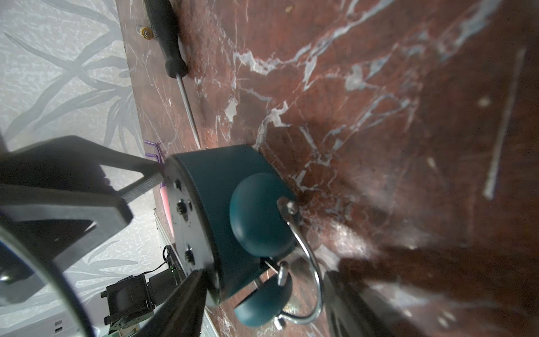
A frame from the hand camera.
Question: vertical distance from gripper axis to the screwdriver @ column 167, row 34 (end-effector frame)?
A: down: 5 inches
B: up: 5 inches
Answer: B: up: 5 inches

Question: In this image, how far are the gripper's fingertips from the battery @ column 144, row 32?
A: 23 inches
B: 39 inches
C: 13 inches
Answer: C: 13 inches

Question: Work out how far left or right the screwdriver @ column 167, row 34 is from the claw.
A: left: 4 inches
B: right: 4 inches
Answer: A: left: 4 inches

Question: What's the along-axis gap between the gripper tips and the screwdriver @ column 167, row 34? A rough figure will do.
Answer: 6 inches.

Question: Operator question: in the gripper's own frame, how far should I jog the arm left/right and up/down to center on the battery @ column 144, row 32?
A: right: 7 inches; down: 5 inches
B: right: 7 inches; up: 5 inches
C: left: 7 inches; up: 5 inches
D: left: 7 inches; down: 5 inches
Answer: C: left: 7 inches; up: 5 inches

